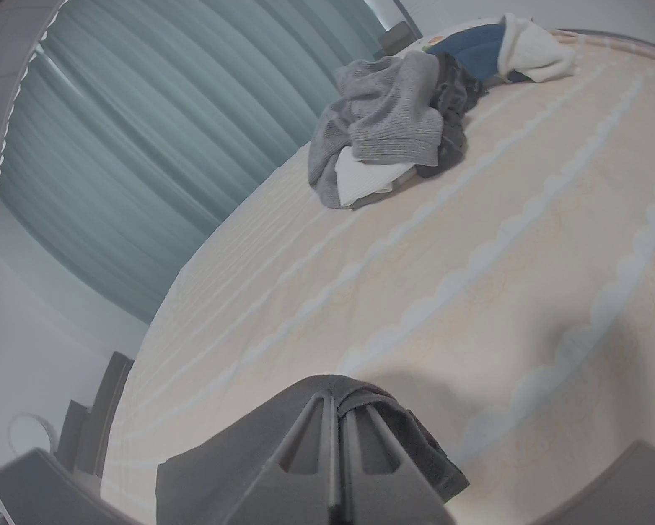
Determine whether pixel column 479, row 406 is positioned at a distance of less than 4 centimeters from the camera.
no

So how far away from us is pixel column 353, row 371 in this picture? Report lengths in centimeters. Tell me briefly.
Pixel column 353, row 371 is at a depth of 13.1 centimeters.

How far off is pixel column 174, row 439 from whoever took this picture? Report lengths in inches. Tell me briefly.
The distance from the camera to pixel column 174, row 439 is 8.2 inches.

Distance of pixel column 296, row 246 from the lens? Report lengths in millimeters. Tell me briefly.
Seen from the camera, pixel column 296, row 246 lies at a depth of 302 millimeters.

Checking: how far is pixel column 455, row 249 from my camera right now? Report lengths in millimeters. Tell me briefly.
Measured from the camera, pixel column 455, row 249 is 138 millimeters away.

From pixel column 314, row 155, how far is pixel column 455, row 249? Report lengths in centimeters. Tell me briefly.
The distance separating pixel column 314, row 155 and pixel column 455, row 249 is roughly 26.7 centimeters.

